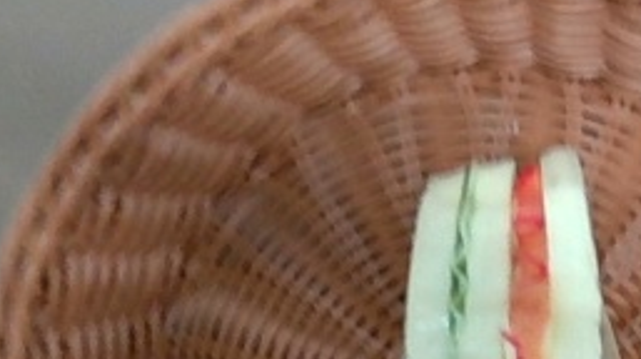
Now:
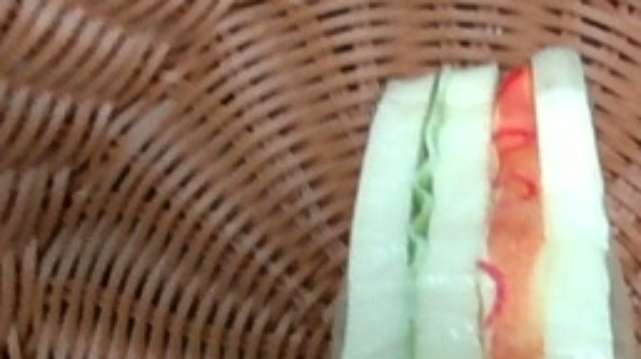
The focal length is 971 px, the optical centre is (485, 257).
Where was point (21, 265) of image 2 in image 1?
[150, 327]
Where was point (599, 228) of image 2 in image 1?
[594, 302]
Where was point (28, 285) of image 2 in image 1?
[156, 341]
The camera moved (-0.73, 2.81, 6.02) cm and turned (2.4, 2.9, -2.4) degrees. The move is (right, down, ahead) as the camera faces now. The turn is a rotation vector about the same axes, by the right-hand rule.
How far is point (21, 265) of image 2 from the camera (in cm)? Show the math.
In image 1: (150, 327)
Lens distortion: small
Without the rotation = (150, 327) rotated by (-2.4, -2.9, 2.4) degrees = (89, 354)
Shift in y = 354 - 265 = 89 px
Pixels from centre = 354 - 257 = 97 px
Depth = (focal length * move down - pixels from centre * move ahead) / shift = (971 * 2.81 - 97 * 6.02) / 89 = (2728.51 - 583.94) / 89 = 2144.57 / 89 = 24.1 cm
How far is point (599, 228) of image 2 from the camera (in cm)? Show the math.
In image 1: (594, 302)
Lens distortion: small
Without the rotation = (594, 302) rotated by (-2.4, -2.9, 2.4) degrees = (542, 346)
Shift in y = 346 - 228 = 118 px
Pixels from centre = 346 - 257 = 89 px
Depth = (focal length * move down - pixels from centre * move ahead) / shift = (971 * 2.81 - 89 * 6.02) / 118 = (2728.51 - 535.78) / 118 = 2192.73 / 118 = 18.6 cm
